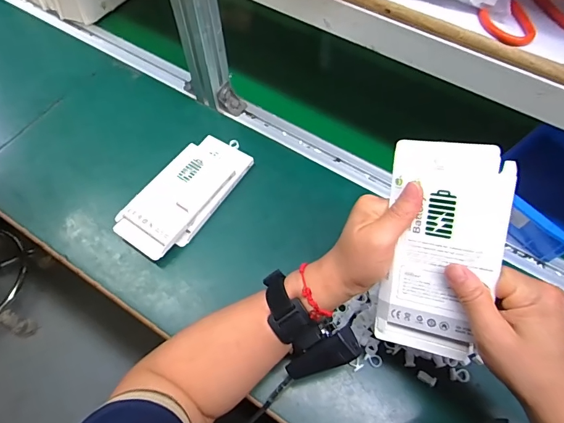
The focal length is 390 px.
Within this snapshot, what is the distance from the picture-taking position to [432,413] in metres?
0.405

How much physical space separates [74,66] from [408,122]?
1.892 feet

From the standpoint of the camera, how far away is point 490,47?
1.131ft

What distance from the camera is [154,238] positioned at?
469 mm

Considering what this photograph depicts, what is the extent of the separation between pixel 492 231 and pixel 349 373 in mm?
222

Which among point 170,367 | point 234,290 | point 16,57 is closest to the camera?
point 170,367

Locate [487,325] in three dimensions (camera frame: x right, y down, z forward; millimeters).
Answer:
(145, 81, 278)

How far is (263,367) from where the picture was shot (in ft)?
1.187

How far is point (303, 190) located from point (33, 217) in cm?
35.1

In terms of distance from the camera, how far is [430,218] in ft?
1.025

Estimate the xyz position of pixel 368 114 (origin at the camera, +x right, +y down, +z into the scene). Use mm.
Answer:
(177, -197, 803)

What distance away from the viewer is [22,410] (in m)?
1.093

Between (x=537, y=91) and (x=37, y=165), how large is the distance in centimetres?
59.8

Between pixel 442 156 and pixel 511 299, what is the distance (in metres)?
0.116

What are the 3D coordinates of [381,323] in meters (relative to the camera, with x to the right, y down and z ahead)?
(0.087, 0.098, 0.342)

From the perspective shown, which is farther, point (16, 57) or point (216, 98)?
point (16, 57)

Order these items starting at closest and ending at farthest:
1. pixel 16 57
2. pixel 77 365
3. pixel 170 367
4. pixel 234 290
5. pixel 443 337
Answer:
pixel 443 337 < pixel 170 367 < pixel 234 290 < pixel 16 57 < pixel 77 365

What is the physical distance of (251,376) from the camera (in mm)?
362

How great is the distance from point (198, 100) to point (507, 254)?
482mm

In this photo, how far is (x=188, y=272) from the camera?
485 millimetres

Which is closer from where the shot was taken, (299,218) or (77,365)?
(299,218)

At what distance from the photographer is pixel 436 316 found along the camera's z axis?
12.54 inches

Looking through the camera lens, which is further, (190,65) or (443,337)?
(190,65)
